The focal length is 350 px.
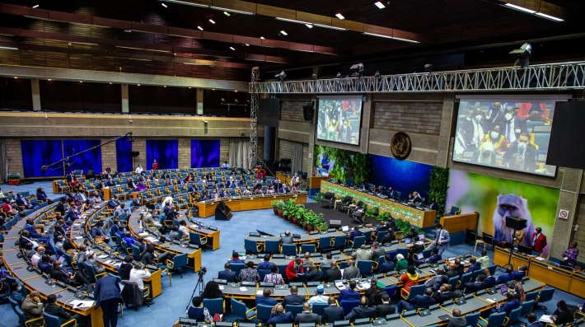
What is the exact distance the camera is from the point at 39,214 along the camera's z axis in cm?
1438

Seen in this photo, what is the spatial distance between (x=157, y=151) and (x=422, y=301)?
81.4ft

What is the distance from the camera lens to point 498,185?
15.7 m

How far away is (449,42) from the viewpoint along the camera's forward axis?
15.0 m

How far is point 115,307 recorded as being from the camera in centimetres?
802

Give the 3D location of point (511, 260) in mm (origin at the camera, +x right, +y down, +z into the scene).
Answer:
(7879, 3502, 12742)

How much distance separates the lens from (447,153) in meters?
17.0

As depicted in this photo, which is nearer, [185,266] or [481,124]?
[185,266]

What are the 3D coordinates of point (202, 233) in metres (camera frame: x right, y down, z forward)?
(-3.44, 2.67, 13.50)

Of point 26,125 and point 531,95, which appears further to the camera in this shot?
point 26,125

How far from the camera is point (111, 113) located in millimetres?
26250

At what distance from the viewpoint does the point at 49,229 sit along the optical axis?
1316 cm

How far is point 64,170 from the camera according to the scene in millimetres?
25594

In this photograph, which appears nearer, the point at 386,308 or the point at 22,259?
the point at 386,308

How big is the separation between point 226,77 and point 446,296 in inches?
1024

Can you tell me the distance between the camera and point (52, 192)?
21.6 meters

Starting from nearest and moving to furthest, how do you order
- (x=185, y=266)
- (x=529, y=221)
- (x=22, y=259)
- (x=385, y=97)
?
(x=22, y=259)
(x=185, y=266)
(x=529, y=221)
(x=385, y=97)

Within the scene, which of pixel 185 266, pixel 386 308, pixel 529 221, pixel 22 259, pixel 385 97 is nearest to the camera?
pixel 386 308

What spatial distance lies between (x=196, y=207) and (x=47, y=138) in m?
14.1

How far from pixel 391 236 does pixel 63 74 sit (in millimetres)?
24223

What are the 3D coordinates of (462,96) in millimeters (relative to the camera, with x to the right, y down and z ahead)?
(7702, -3021, 16016)

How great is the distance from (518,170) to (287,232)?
9.61m

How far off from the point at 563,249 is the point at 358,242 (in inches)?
295
